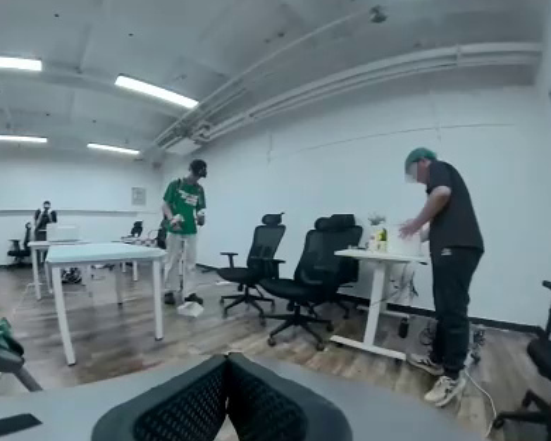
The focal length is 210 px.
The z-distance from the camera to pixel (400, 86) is 2.386 m.
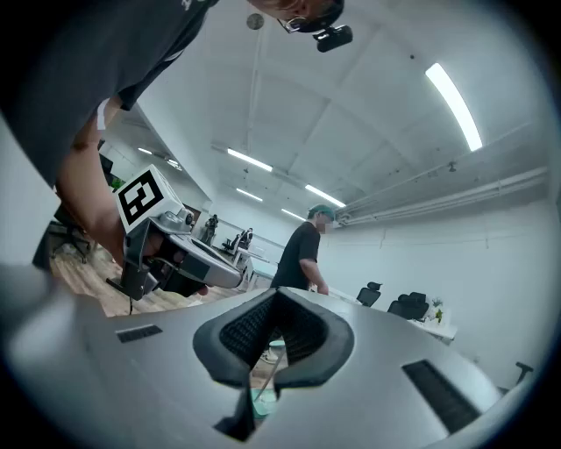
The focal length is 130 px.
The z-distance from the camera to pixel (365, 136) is 2.120 m.
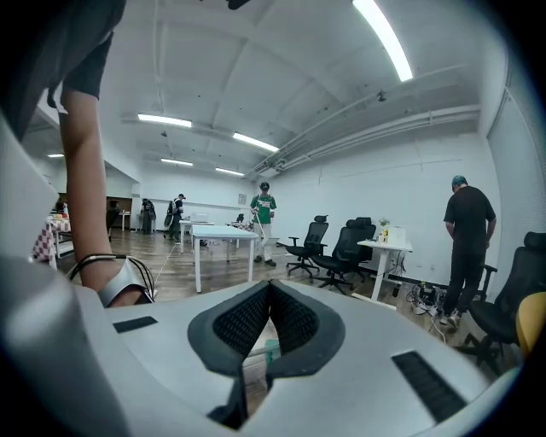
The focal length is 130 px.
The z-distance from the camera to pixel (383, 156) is 1.989 m.
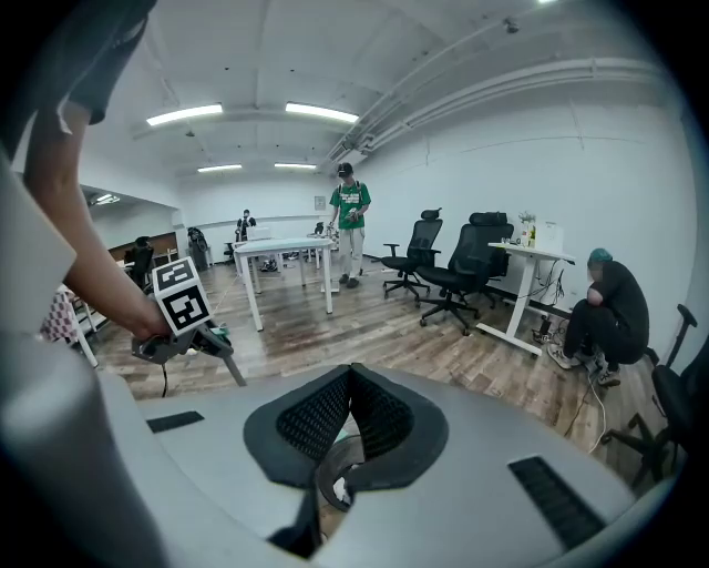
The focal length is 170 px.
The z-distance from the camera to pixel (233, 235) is 4.544 m.
